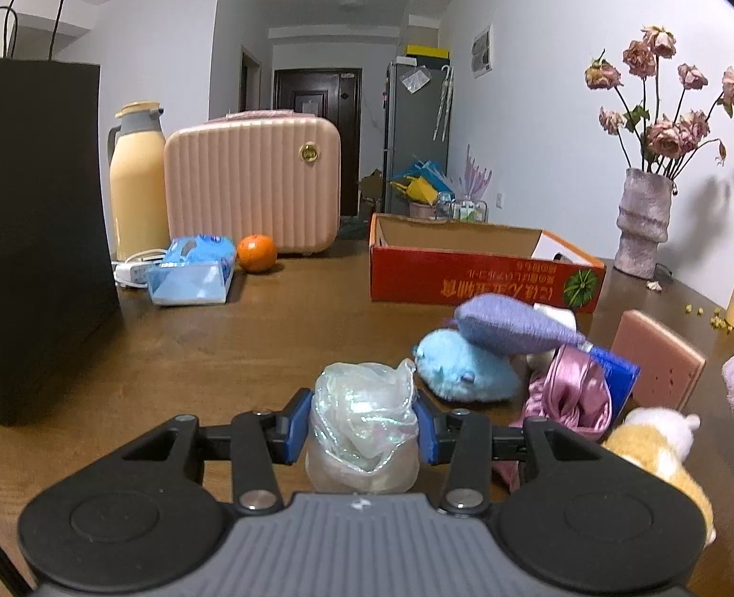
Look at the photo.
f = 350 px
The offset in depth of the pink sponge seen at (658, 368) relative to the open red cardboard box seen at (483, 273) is -18.6 cm.
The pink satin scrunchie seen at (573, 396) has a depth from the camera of 18.7 cm.
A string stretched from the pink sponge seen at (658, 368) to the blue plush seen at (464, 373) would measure 18.9 cm.
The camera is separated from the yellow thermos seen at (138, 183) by 51.7 cm.
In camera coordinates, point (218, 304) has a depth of 41.4 cm.
